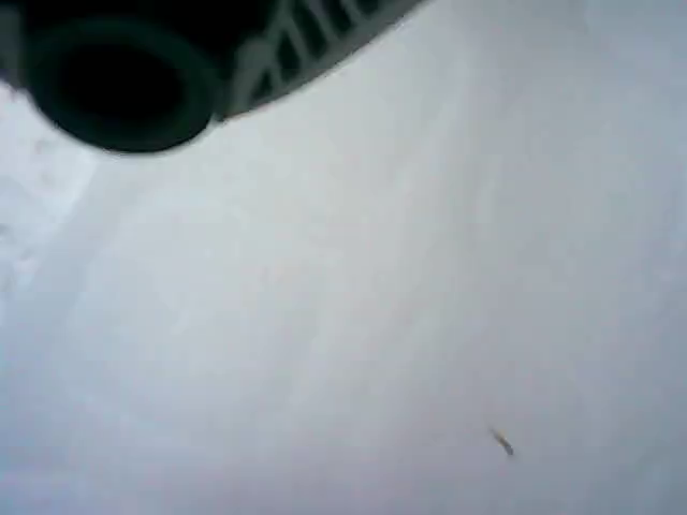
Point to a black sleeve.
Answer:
(119,90)

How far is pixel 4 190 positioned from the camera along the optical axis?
0.786 feet
